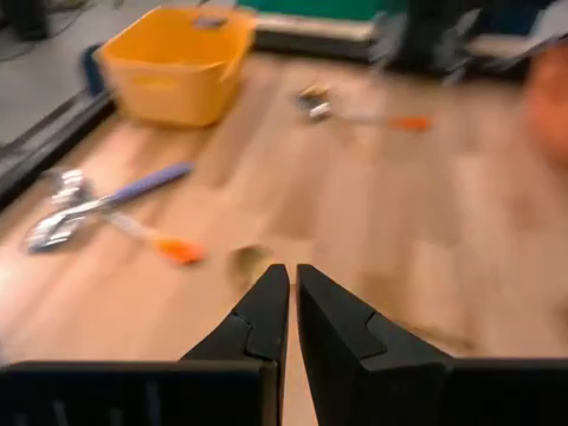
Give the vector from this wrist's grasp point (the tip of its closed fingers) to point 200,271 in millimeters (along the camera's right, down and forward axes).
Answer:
(-69, 26, 189)

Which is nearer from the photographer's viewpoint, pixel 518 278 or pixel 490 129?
pixel 518 278

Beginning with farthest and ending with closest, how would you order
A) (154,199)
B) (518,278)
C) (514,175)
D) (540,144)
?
(540,144) → (514,175) → (154,199) → (518,278)

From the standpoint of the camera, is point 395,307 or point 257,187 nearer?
point 395,307

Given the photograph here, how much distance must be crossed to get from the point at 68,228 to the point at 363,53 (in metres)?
0.486

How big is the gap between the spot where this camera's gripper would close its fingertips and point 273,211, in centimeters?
24.6

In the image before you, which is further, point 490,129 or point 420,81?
point 420,81

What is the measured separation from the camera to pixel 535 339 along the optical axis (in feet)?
0.898

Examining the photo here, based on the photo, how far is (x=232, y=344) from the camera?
6.1 centimetres

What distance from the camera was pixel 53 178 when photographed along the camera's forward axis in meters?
0.337

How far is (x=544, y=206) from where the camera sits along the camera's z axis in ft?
1.240

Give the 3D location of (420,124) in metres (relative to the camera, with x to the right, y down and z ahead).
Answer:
(0.164, -0.107, 0.476)

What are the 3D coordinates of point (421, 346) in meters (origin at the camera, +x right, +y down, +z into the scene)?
(0.022, 0.022, 0.064)

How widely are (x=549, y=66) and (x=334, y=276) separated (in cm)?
34.1

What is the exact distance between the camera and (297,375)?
0.244 metres

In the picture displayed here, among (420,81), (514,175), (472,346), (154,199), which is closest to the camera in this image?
(472,346)

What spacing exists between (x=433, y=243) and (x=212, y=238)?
0.620 ft

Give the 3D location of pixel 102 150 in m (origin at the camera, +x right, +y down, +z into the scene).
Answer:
(-0.201, -0.069, 0.410)

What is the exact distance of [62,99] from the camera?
2.179 metres

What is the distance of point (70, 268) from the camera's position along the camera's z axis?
0.294 meters

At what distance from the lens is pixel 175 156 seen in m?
0.409

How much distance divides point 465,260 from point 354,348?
0.295 meters

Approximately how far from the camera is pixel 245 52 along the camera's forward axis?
0.508 m

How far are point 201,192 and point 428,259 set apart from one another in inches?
8.35

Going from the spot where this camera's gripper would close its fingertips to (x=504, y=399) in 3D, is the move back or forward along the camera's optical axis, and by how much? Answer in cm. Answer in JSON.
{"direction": "back", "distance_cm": 7.3}

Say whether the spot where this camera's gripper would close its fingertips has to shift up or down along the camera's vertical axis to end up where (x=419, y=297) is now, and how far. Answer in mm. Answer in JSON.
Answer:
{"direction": "down", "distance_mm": 44}

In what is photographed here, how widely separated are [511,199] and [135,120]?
421 mm
